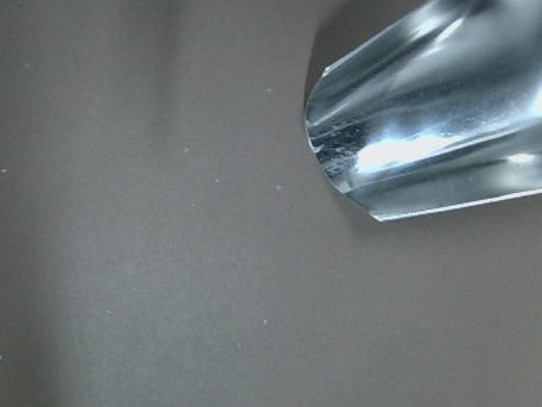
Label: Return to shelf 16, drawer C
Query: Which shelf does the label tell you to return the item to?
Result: Shelf 16
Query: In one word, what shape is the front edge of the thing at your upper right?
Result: Curved
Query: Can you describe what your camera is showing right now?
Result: I see a mostly bare, dull grey-brown surface with a few tiny pale specks on it. A shiny silver metal piece that looks like a scoop comes in from the upper right and reflects bright light.
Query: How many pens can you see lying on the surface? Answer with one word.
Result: Zero
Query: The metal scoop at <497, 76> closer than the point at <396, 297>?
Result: yes
